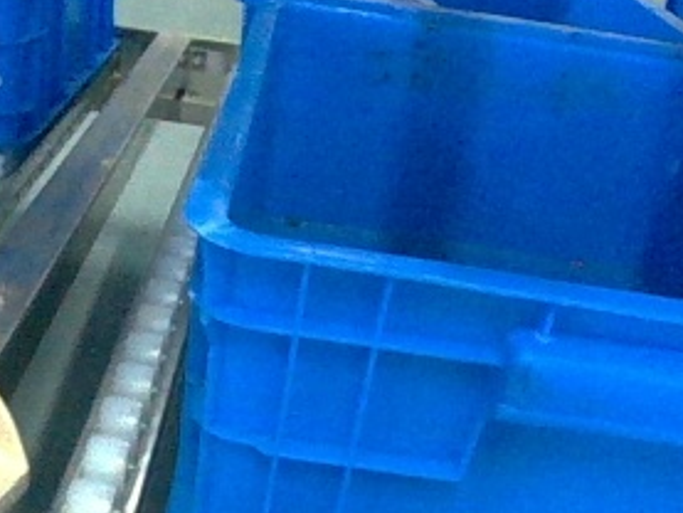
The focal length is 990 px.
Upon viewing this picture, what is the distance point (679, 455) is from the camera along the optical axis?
345 mm

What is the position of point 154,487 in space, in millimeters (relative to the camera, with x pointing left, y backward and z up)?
(97, -494, -119)

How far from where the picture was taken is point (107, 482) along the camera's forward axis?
18.23 inches

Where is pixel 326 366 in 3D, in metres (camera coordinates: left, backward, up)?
(0.005, -0.331, -0.037)

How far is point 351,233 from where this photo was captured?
2.505 ft

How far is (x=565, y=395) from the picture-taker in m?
0.319

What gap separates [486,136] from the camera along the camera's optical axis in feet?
2.393

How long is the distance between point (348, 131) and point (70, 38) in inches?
13.32

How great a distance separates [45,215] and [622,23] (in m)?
0.509

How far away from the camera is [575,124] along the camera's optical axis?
72.6cm

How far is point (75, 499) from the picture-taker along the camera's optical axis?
444 mm

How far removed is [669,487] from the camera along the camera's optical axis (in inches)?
13.87

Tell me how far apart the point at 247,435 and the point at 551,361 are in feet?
0.351

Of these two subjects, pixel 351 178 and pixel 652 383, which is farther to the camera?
pixel 351 178

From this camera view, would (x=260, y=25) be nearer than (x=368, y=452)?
No

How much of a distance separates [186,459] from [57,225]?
1.169 feet

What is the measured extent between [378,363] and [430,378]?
18 mm

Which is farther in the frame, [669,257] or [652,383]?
[669,257]

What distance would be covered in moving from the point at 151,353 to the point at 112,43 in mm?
590

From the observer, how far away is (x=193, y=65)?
1.130 meters

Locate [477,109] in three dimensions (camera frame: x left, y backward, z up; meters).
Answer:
(-0.093, -0.722, 0.101)
